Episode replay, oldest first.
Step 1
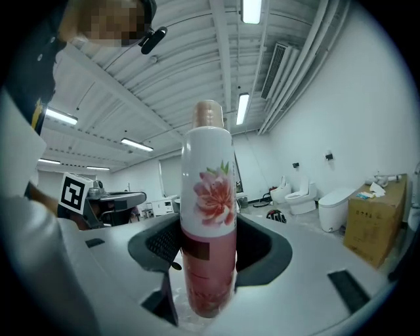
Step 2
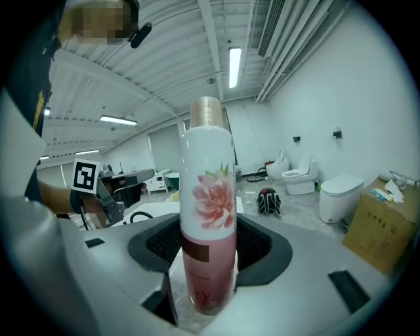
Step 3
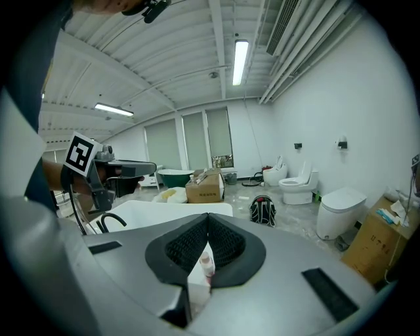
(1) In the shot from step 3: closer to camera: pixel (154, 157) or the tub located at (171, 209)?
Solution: tub located at (171, 209)
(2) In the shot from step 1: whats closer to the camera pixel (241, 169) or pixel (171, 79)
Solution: pixel (171, 79)
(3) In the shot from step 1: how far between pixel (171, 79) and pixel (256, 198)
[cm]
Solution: 401
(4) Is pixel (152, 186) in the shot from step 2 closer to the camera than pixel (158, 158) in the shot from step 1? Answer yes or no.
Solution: Yes.
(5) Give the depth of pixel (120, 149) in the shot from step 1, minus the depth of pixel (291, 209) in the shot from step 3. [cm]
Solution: 125
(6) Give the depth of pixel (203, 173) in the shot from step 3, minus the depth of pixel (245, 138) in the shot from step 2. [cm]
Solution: -89
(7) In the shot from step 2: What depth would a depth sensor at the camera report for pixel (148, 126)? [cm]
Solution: 330
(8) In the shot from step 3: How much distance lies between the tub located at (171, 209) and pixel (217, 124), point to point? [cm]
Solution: 292
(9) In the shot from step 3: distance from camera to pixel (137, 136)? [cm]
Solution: 342
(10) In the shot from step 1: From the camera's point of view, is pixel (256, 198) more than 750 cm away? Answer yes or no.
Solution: No.
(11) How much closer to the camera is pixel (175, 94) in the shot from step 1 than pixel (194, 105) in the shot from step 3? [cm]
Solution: 127
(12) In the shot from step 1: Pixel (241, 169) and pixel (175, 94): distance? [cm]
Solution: 306
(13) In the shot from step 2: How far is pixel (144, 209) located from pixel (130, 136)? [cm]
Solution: 388
